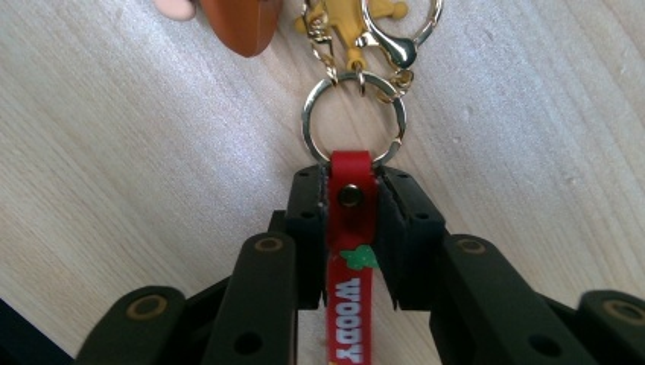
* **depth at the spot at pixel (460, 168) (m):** 0.11
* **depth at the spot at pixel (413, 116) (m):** 0.10
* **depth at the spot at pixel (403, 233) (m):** 0.07
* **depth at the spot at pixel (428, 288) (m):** 0.08
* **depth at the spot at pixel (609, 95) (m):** 0.10
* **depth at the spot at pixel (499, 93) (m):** 0.10
